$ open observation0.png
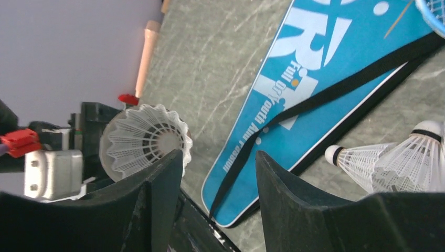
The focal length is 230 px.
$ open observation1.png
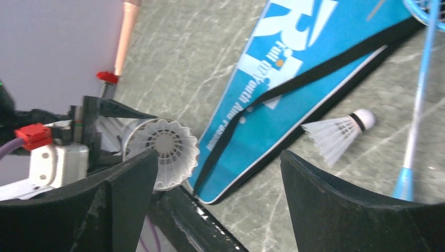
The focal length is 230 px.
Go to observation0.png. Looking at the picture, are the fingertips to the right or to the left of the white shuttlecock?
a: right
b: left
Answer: a: right
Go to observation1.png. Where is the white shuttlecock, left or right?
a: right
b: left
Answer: a: right
